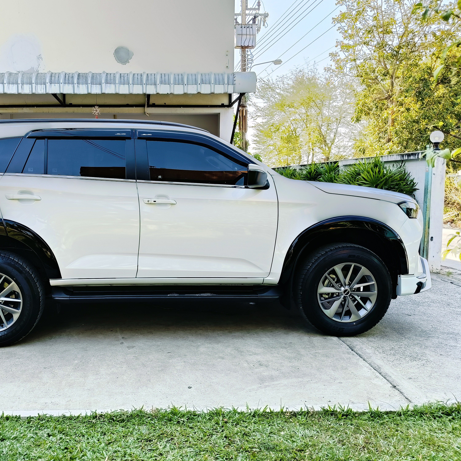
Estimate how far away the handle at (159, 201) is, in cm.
367.2
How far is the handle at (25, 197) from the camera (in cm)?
362.0
